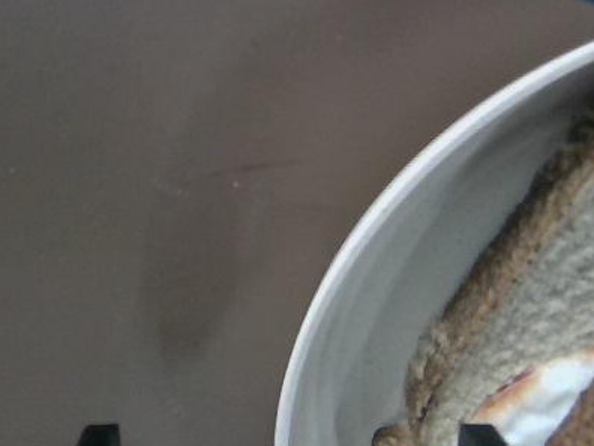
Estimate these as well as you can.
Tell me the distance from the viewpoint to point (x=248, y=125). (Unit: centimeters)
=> Roughly 15.9 cm from the viewpoint.
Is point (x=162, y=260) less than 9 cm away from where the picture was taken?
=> no
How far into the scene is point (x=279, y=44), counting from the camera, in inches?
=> Maybe 6.0 in.
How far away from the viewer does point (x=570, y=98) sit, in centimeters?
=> Approximately 16.1 cm.
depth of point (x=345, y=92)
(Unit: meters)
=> 0.160 m or so.
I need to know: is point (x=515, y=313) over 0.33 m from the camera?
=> no
